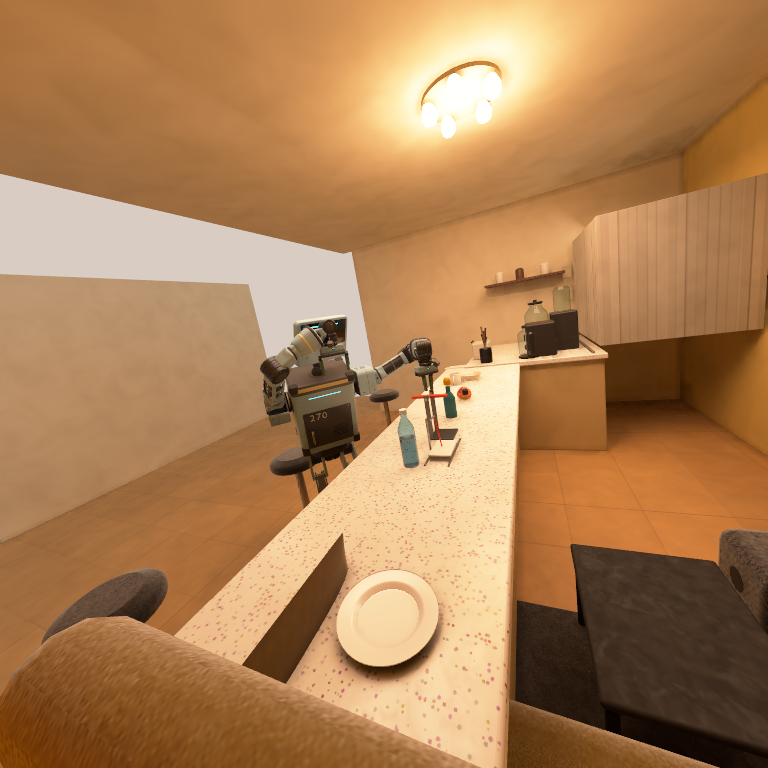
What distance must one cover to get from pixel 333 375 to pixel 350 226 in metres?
2.79

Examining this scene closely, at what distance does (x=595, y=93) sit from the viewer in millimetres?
1973

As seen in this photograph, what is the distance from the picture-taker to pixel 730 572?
1355 millimetres

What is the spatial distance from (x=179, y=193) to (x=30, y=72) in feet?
3.65

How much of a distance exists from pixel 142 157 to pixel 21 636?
3.04 m

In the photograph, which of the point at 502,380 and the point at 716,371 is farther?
the point at 716,371

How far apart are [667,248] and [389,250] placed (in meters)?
3.23

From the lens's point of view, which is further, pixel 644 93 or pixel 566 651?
pixel 644 93

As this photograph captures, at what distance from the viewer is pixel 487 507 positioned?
972 millimetres

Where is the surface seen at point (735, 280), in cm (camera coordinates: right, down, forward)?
(261.2, -76.9, 232.2)

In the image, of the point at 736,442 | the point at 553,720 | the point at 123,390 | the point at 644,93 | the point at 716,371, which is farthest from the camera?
the point at 123,390

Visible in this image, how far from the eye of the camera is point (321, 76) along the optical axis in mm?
1464

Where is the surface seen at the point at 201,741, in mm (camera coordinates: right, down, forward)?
(-190, 372, 325)

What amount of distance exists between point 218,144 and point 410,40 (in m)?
1.18

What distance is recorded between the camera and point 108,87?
1.32 m

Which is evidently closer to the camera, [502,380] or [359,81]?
[359,81]

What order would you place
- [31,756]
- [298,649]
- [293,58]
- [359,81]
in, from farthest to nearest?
[359,81]
[293,58]
[298,649]
[31,756]

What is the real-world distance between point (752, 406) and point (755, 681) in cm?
269.5

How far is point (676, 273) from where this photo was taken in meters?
2.44

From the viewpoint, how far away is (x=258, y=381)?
250.23 inches

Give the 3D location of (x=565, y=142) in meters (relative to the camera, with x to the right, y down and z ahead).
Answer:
(1.489, -1.982, 2.565)

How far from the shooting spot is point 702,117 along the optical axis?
100.53 inches

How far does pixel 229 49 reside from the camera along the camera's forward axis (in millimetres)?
1251
